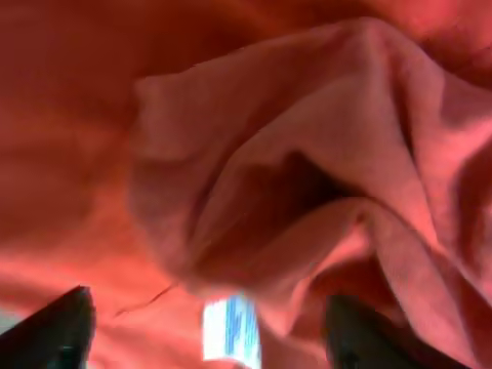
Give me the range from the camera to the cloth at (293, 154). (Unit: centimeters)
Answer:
11.2 cm
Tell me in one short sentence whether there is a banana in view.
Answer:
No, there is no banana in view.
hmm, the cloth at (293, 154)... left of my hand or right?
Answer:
right
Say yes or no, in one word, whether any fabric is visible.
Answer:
Yes
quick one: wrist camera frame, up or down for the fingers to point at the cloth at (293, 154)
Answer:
up
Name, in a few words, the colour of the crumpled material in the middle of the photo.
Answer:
Red
